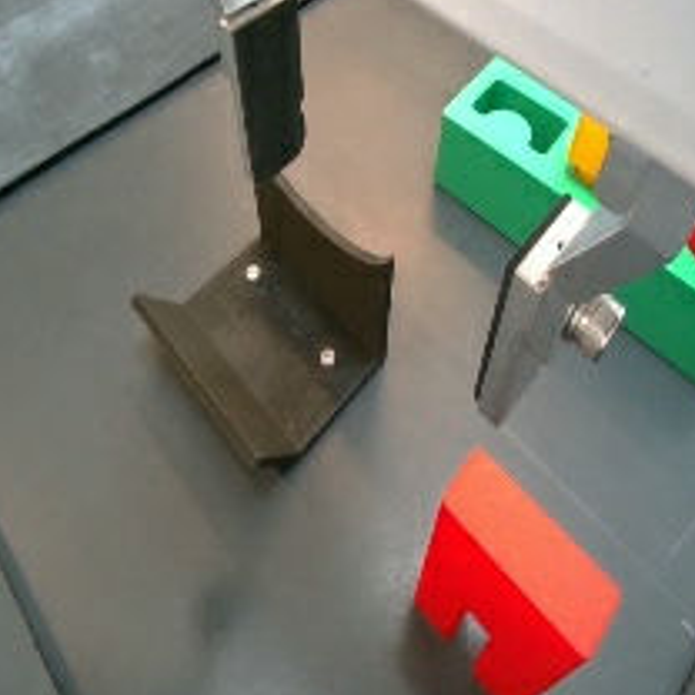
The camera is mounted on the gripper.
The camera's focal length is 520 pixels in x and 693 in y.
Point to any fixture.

x=268, y=349

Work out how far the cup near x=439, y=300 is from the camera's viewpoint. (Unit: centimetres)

Not in this picture

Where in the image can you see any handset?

No handset in this image

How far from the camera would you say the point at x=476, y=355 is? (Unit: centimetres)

Approximately 34.7 cm

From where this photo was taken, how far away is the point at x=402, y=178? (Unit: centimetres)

Approximately 42.4 cm

